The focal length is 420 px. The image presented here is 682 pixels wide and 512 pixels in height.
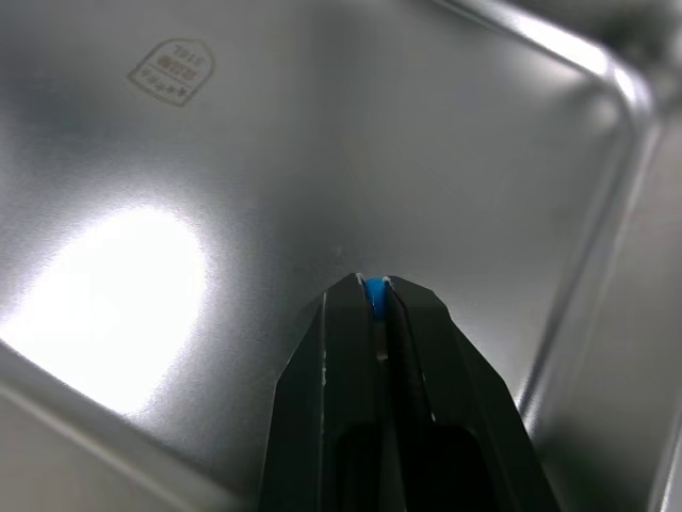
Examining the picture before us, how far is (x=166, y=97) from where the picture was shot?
4.75 inches

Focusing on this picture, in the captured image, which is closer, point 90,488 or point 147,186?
point 90,488

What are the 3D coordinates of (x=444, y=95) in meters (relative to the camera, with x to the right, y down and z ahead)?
(0.034, -0.052, 0.133)

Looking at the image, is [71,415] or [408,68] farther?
[408,68]

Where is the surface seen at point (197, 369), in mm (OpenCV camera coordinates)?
(-33, 26, 96)

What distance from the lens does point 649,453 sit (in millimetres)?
84

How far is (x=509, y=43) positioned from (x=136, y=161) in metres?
0.129

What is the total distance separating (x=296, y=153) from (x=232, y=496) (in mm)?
87

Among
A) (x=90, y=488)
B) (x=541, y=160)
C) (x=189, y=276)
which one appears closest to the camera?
(x=90, y=488)

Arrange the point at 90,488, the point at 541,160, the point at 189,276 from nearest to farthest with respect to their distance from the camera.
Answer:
1. the point at 90,488
2. the point at 189,276
3. the point at 541,160

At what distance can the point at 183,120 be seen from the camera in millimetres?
119

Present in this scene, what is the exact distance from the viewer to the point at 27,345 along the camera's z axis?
9.4cm

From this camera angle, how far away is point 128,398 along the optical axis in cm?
9.2

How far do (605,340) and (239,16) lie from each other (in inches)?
5.65

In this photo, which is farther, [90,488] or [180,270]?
[180,270]

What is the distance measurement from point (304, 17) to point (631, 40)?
0.350 feet

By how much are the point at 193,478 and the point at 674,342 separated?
110 millimetres

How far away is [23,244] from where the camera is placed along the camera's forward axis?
102 mm

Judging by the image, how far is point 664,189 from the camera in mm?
116

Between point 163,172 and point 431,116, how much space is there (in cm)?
8.1

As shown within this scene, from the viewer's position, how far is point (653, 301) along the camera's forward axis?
0.100 m

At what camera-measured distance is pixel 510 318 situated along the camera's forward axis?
110mm

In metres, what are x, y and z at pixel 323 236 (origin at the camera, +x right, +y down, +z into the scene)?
(-0.005, -0.006, 0.111)
